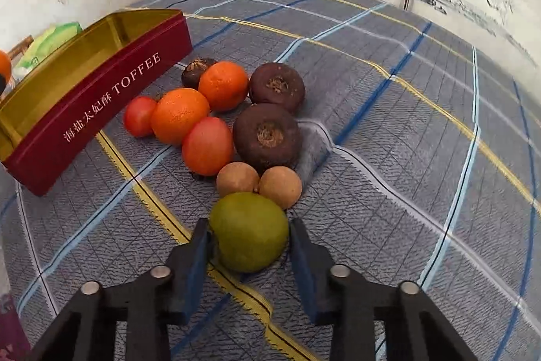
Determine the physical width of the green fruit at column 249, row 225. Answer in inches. 1.3in wide.
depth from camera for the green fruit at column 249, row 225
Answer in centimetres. The depth is 9.9cm.
